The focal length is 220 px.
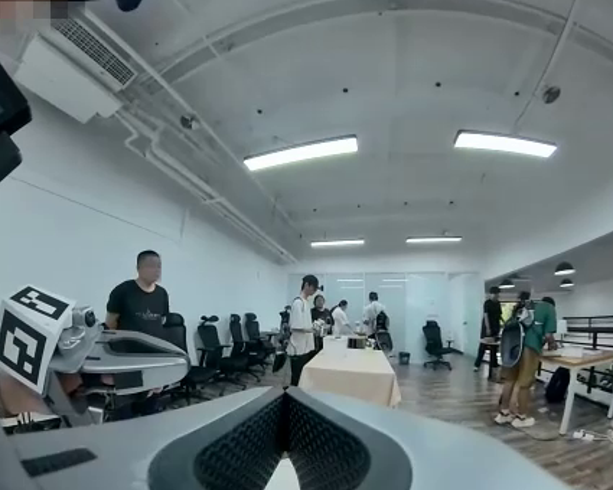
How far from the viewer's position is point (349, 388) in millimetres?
1599

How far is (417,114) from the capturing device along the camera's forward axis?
8.370ft

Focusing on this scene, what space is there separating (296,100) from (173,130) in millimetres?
1490

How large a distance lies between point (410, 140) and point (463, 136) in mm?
1359

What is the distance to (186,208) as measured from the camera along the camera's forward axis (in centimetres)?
307.8

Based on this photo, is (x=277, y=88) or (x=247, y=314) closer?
(x=277, y=88)

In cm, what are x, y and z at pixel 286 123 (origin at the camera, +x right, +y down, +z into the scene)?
(-24.9, -166.4, 285.4)

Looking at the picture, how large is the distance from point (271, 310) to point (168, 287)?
3315 mm

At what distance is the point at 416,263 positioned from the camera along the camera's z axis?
18.253ft

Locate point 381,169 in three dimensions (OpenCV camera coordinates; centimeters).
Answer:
(130.7, -134.2, 376.0)

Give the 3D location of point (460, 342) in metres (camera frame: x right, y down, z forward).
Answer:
(4.527, 2.608, 5.231)

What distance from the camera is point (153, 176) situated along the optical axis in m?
2.520

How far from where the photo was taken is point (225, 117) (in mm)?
2669

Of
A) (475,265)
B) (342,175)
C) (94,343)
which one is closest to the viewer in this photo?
(94,343)

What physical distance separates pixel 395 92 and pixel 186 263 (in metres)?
3.529

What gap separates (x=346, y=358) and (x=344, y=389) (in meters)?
0.567

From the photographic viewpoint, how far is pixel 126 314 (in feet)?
3.945

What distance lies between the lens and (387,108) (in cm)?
254.3

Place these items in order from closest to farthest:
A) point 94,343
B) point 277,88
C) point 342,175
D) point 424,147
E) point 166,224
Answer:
point 94,343 → point 277,88 → point 166,224 → point 424,147 → point 342,175

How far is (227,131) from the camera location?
2917 millimetres

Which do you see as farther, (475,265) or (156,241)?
(475,265)

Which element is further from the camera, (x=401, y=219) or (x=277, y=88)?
(x=401, y=219)

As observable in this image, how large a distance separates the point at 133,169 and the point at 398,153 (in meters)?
3.741
